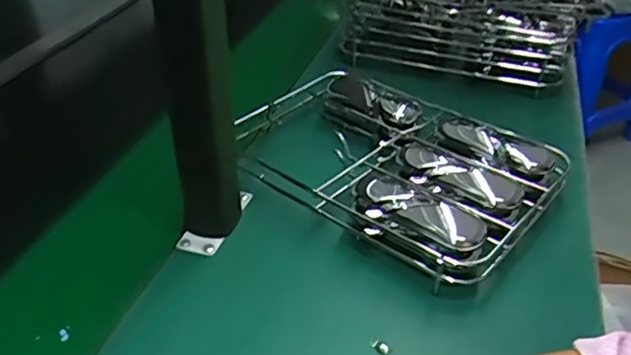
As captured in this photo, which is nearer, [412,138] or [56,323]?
[56,323]

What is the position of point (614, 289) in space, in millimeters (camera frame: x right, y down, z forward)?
(581, 217, 1158)

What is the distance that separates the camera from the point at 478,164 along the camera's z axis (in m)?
0.652

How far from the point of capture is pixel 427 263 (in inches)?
21.09

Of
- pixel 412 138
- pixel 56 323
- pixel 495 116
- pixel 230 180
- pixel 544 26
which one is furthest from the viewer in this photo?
pixel 495 116

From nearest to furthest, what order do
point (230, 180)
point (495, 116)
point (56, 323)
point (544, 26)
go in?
point (56, 323) < point (230, 180) < point (544, 26) < point (495, 116)

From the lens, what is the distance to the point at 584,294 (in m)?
0.559

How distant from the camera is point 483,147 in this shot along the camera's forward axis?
676mm

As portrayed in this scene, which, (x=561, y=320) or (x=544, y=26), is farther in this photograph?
(x=544, y=26)

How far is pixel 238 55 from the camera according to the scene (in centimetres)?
140.9

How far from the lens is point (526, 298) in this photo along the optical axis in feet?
1.795

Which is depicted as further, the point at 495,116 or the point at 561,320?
the point at 495,116

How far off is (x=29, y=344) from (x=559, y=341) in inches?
17.97

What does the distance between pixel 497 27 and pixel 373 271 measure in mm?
496

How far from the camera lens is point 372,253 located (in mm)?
581

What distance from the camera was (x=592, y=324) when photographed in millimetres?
540

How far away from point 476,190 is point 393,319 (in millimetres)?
168

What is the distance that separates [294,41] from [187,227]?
2.459ft

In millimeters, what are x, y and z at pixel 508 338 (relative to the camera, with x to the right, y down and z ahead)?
(172, 142, 529)

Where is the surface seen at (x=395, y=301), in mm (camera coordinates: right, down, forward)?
(72, 111, 537)

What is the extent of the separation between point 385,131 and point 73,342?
418mm

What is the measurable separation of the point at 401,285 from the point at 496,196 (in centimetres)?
13.4

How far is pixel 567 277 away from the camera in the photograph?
1.881 ft
